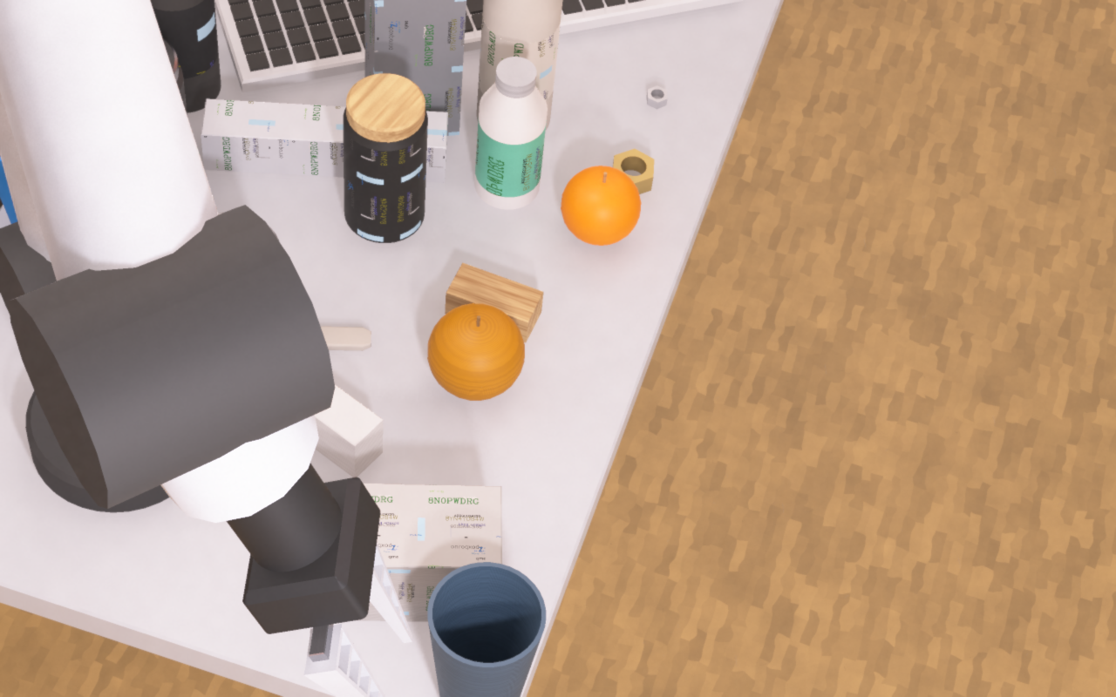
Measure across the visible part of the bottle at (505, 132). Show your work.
Actual span: about 5.0 cm
Endpoints: (478, 130), (544, 136)
Span in the image = sqrt((544 - 478)^2 + (136 - 130)^2) = 66 px
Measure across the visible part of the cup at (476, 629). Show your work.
Actual span: about 7.3 cm
Endpoints: (429, 629), (543, 629)
Span in the image = 543 - 429 = 114 px
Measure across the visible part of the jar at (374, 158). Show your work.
Actual span: about 6.0 cm
Endpoints: (343, 158), (425, 158)
Span in the image = 425 - 343 = 82 px
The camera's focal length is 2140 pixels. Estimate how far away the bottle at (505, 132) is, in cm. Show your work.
Distance from the camera = focal length * actual span / span in the image = 2140 * 5.0 / 66 = 162.1 cm
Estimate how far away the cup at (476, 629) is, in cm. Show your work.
Distance from the camera = focal length * actual span / span in the image = 2140 * 7.3 / 114 = 137.0 cm
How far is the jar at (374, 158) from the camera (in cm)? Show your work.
Distance from the camera = focal length * actual span / span in the image = 2140 * 6.0 / 82 = 156.6 cm
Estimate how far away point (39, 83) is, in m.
0.897
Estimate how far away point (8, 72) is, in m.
0.909
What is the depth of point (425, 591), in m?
1.419
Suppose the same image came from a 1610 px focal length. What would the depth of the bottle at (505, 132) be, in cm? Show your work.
Distance from the camera = focal length * actual span / span in the image = 1610 * 5.0 / 66 = 122.0 cm
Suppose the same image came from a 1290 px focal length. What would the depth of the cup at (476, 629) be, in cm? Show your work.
Distance from the camera = focal length * actual span / span in the image = 1290 * 7.3 / 114 = 82.6 cm
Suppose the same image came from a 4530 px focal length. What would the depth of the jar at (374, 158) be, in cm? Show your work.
Distance from the camera = focal length * actual span / span in the image = 4530 * 6.0 / 82 = 331.5 cm
